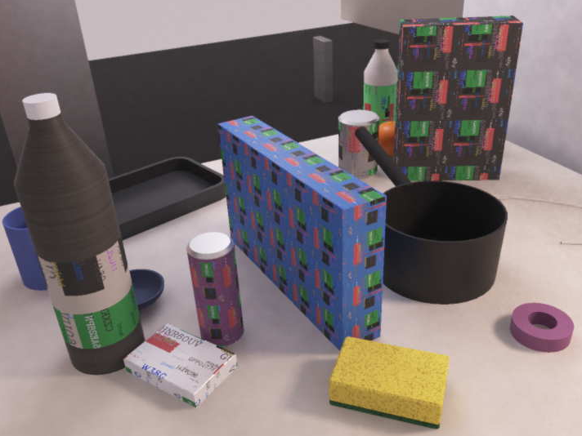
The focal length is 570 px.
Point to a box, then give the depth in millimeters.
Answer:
(181, 364), 630 millimeters

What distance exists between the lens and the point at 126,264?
63.3cm

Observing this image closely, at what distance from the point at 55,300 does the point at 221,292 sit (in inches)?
6.96

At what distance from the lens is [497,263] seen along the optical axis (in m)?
0.746

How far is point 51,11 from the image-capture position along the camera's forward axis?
2.348m

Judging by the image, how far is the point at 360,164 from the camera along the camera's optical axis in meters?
1.047

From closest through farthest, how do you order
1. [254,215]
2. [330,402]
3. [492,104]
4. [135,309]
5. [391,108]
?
1. [330,402]
2. [135,309]
3. [254,215]
4. [492,104]
5. [391,108]

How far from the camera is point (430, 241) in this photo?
69.0cm

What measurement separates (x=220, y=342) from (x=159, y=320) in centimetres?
10.4

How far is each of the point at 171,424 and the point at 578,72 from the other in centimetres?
91.6

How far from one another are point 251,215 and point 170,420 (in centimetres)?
30.2

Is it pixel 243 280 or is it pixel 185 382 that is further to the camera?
pixel 243 280

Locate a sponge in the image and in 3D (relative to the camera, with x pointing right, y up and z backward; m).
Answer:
[390,381], at (0.100, -0.165, -0.576)

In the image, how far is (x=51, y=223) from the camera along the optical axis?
1.811ft

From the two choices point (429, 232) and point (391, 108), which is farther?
point (391, 108)

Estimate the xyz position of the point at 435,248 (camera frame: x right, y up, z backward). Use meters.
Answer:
(0.174, -0.037, -0.693)

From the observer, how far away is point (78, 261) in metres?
0.576

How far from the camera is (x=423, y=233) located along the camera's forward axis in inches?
34.27

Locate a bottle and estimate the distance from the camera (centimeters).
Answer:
(381, 83), 115.6 centimeters

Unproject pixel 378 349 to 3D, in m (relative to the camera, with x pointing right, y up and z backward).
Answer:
(0.095, -0.143, -0.617)
